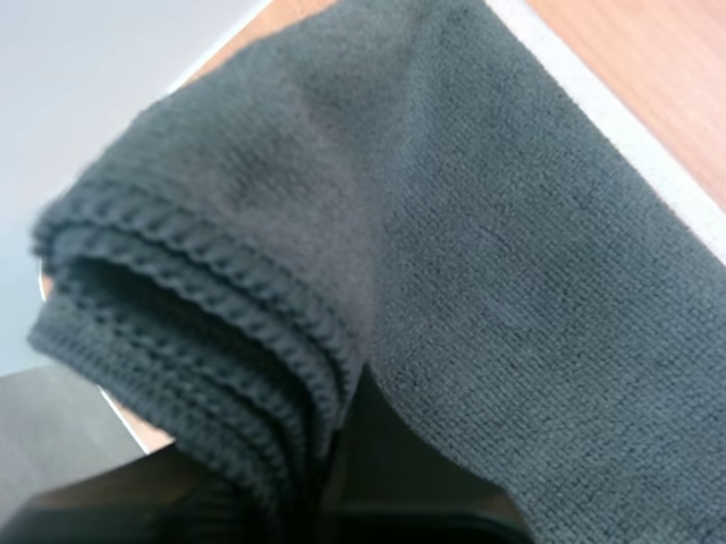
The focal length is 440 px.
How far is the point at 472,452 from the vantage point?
0.514 feet

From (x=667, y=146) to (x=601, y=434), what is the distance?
105mm

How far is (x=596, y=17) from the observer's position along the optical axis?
160 millimetres

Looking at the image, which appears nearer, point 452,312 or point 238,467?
point 238,467

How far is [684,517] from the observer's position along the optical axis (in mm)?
149

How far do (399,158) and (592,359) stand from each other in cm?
10.0

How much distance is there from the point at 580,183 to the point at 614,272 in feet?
0.114

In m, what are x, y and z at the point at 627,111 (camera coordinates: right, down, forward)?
(0.093, -0.057, 0.158)

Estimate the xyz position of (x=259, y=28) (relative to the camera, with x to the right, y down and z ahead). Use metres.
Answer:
(-0.044, -0.095, 0.173)

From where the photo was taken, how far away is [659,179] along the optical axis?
0.516ft

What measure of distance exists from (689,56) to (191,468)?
19.7cm

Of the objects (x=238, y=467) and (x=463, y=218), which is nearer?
(x=238, y=467)

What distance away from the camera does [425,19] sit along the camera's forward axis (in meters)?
0.161

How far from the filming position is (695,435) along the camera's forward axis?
15.1 cm

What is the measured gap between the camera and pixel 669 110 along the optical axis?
0.514 ft

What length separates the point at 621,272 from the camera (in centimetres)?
15.8

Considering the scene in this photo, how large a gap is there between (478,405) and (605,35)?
0.142 m

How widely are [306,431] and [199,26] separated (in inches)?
5.92

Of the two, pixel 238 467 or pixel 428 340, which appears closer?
pixel 238 467

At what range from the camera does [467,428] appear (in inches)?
6.17

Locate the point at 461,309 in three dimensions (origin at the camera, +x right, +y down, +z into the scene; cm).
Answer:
(3.3, 1.5, 16.1)
